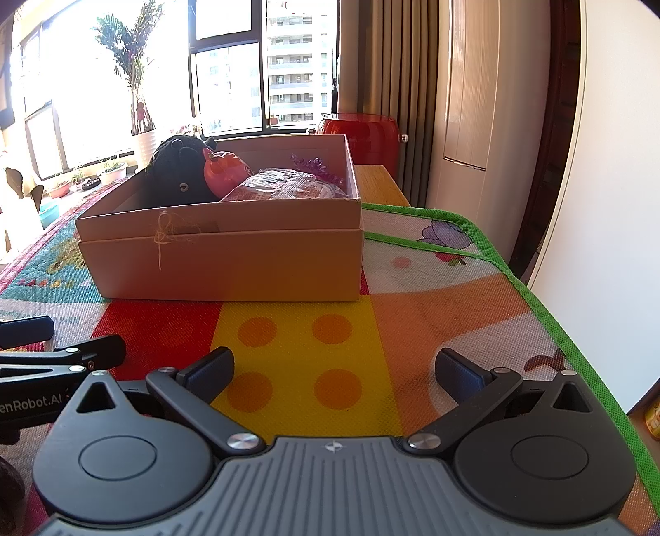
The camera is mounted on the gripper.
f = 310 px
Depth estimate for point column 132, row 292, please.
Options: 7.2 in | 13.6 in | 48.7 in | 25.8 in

7.2 in

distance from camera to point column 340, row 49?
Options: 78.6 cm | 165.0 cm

78.6 cm

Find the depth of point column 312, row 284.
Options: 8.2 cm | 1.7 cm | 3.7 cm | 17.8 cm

17.8 cm

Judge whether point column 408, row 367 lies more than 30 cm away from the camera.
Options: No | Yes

No

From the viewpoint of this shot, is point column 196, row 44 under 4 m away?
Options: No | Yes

Yes

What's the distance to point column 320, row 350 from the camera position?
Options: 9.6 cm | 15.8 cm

15.8 cm

